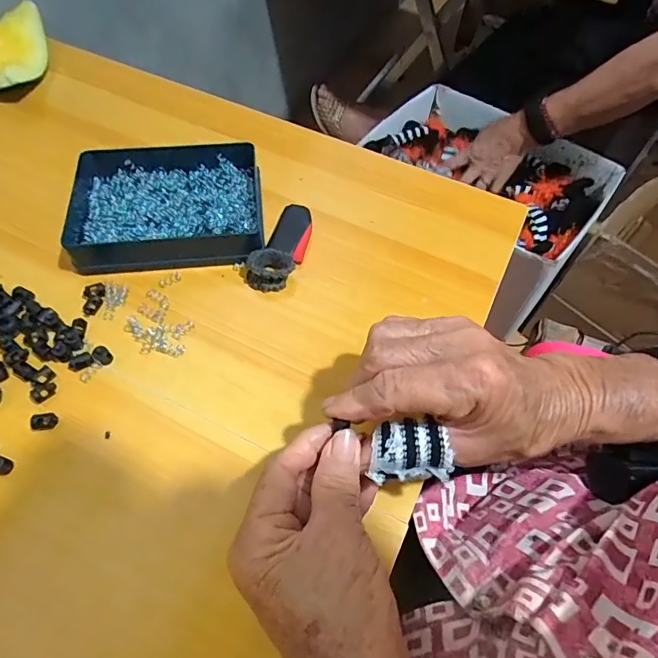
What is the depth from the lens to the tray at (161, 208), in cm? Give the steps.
Edges: (64, 221), (262, 208)
Actual size across the view ~ 16.4 cm
Apparent size = sqrt((262 - 64)**2 + (221 - 208)**2) = 198 px
Focal length ~ 470 px
Depth = focal length * actual size / apparent size = 470 * 16.4 / 198 = 38.9 cm
